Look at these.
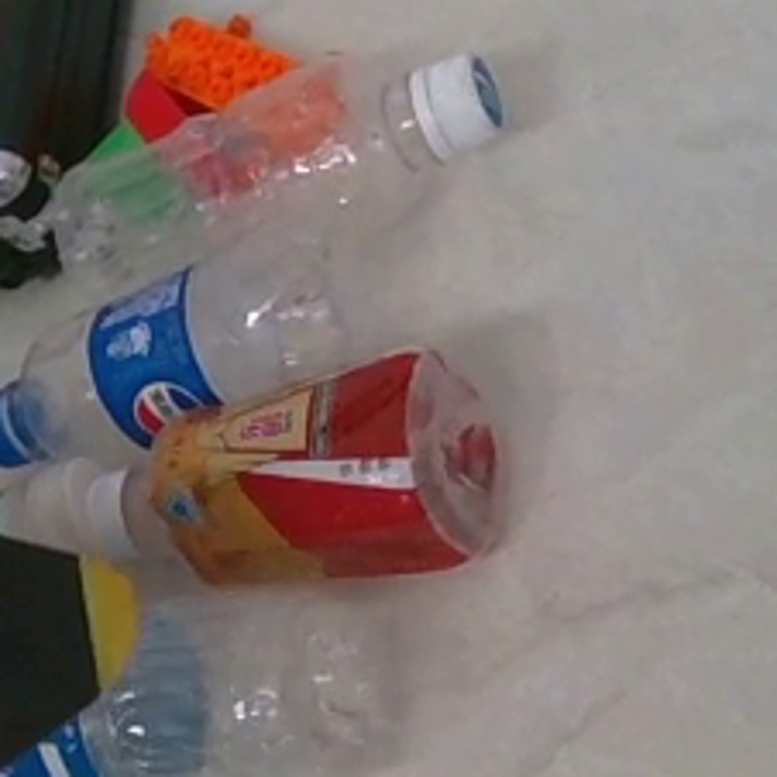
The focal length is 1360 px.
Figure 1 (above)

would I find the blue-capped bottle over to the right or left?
left
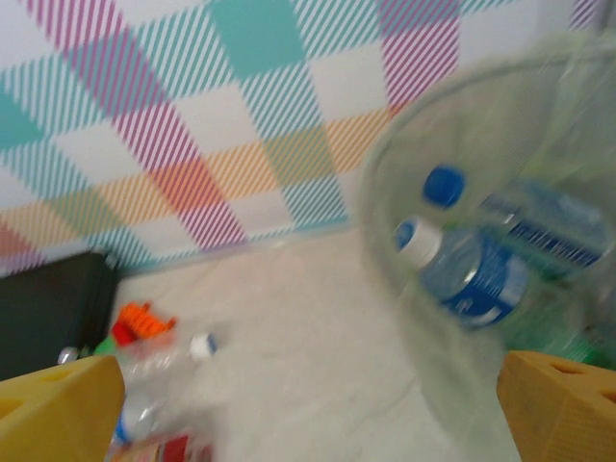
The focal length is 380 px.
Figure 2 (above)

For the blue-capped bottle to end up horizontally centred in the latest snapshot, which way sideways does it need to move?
left
